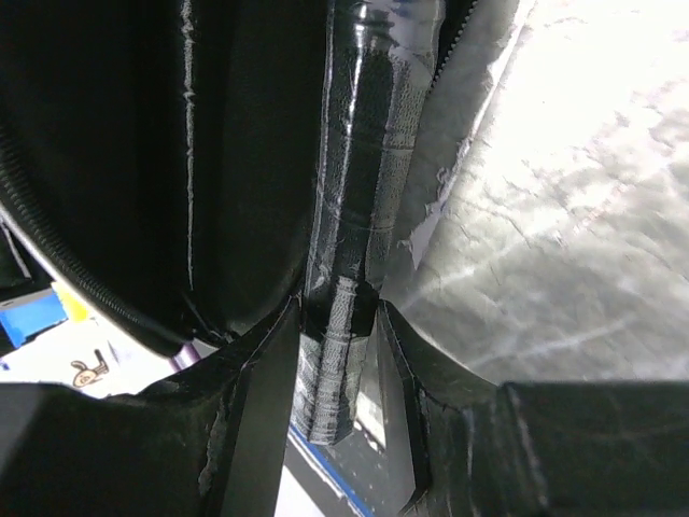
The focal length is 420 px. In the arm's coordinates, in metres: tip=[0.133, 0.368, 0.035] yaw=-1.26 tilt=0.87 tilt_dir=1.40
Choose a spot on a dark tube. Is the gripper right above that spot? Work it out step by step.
Dark tube: pixel (381, 58)
Spot straight below the gripper: (338, 308)
Offset right in the image ≈ 0.021 m
Offset up in the image ≈ 0.082 m
Image right, in the arm's axes = (cos(yaw), sin(yaw)) = (cos(-1.26), sin(-1.26)) = (0.306, -0.952)
Image up, in the arm's axes = (-sin(yaw), cos(yaw)) = (0.952, 0.306)
Move = offset right * image right + offset up * image up = 0.021 * (0.306, -0.952) + 0.082 * (0.952, 0.306) = (0.084, 0.005) m
Goal = tip + move = (0.133, 0.368) + (0.084, 0.005) = (0.217, 0.373) m
Distance to move = sqrt(0.084^2 + 0.005^2) = 0.084 m
Lined up (within 0.02 m)? 0.084 >= 0.02, so no
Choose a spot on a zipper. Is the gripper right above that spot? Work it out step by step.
Zipper: pixel (453, 18)
Spot straight below the gripper: (338, 308)
Offset right in the image ≈ 0.024 m
Offset up in the image ≈ 0.089 m
Image right, in the arm's axes = (cos(yaw), sin(yaw)) = (cos(-1.26), sin(-1.26)) = (0.306, -0.952)
Image up, in the arm's axes = (-sin(yaw), cos(yaw)) = (0.952, 0.306)
Move = offset right * image right + offset up * image up = 0.024 * (0.306, -0.952) + 0.089 * (0.952, 0.306) = (0.092, 0.004) m
Goal = tip + move = (0.133, 0.368) + (0.092, 0.004) = (0.225, 0.372) m
Distance to move = sqrt(0.092^2 + 0.004^2) = 0.092 m
Lined up (within 0.02 m)? 0.092 >= 0.02, so no
